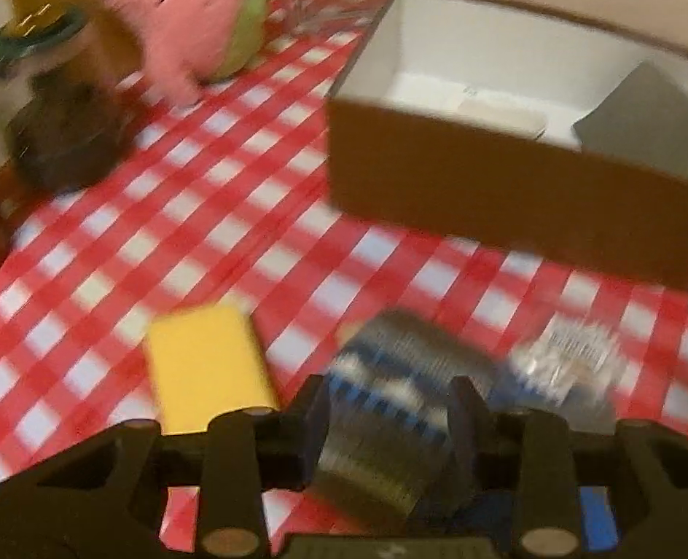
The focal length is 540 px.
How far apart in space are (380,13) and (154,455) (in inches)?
18.39

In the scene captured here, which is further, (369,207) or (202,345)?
(369,207)

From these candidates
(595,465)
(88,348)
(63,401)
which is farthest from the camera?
(88,348)

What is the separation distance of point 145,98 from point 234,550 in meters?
0.593

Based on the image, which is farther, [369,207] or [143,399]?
[369,207]

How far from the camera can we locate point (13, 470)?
30.6 cm

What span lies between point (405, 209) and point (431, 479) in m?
0.223

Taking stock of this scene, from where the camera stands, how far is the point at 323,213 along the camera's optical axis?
453 millimetres

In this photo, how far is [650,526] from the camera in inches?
2.28

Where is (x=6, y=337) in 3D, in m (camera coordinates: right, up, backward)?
(-0.271, -0.048, -0.373)

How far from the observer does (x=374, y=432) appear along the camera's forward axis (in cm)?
28.5

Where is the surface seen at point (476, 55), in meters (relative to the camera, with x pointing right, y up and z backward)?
(0.141, 0.243, -0.542)

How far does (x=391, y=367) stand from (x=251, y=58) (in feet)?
1.464

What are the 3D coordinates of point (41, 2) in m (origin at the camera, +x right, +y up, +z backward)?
(-0.312, 0.272, -0.434)

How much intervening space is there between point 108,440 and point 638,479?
8.9cm

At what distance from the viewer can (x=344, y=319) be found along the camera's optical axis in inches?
15.39

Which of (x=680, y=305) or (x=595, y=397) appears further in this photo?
(x=680, y=305)

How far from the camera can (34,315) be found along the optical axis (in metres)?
0.387

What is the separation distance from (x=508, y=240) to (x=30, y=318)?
38.9 cm

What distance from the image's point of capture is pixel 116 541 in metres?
0.060

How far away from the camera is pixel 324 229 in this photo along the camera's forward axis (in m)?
0.443

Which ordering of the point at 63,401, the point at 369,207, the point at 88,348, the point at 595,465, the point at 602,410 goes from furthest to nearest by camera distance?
the point at 369,207 → the point at 88,348 → the point at 63,401 → the point at 602,410 → the point at 595,465

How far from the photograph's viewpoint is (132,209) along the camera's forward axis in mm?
458
